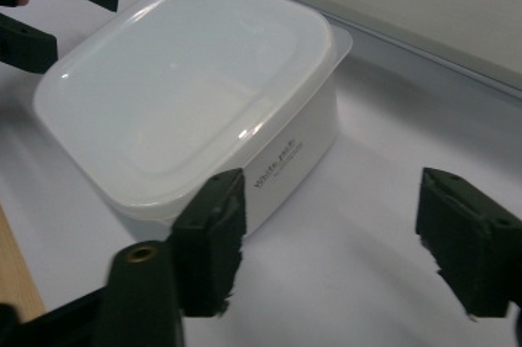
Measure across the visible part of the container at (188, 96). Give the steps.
True span ≈ 14.7 cm
Edges: (36, 91), (336, 122)
Span in pixels = √((336 - 36)² + (122 - 91)²) = 302 px
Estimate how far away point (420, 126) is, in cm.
17.3
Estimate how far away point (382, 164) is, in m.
0.166
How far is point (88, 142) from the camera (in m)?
0.130
